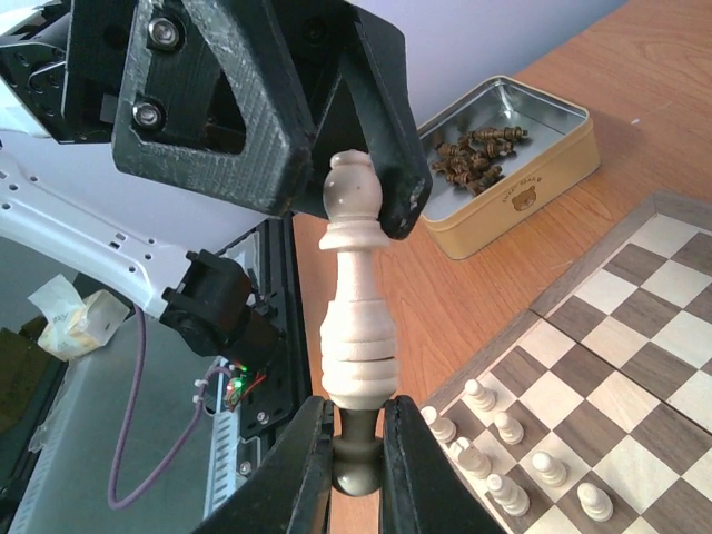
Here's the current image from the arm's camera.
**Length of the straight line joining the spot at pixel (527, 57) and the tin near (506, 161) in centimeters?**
approx. 26.4cm

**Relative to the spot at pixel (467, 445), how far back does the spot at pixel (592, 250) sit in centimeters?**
approx. 7.8cm

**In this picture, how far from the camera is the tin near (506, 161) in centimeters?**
approx. 50.1cm

